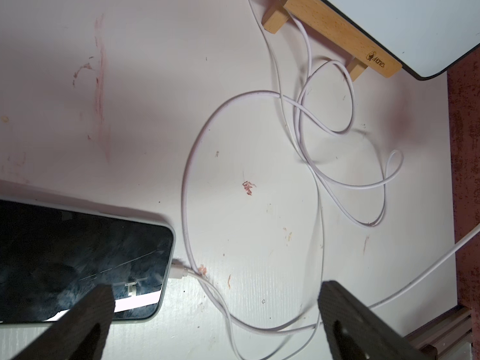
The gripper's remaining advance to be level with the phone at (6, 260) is thirty-five millimetres.
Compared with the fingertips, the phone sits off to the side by one hundred thirty-two millimetres to the left.
